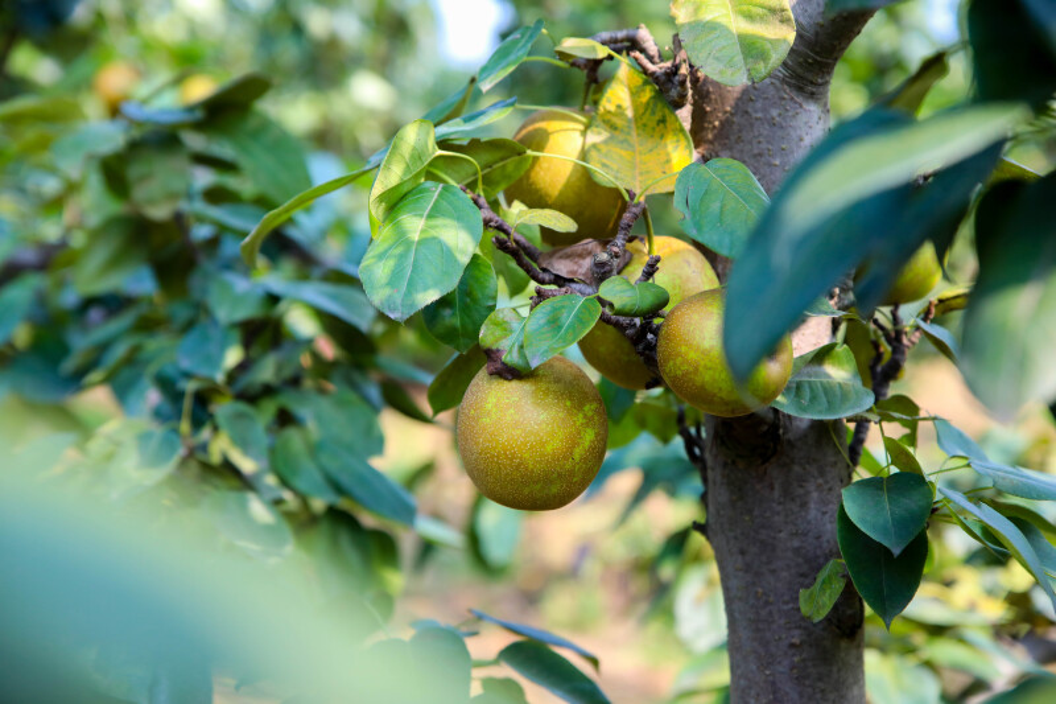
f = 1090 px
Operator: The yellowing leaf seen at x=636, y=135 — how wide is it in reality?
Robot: Edge to edge, the yellowing leaf seen at x=636, y=135 spans 0.05 meters.
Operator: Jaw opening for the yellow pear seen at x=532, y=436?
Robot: The yellow pear seen at x=532, y=436 is roughly 0.07 meters across.
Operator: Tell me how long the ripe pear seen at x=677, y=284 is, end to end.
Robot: The longest visible dimension of the ripe pear seen at x=677, y=284 is 0.08 meters.
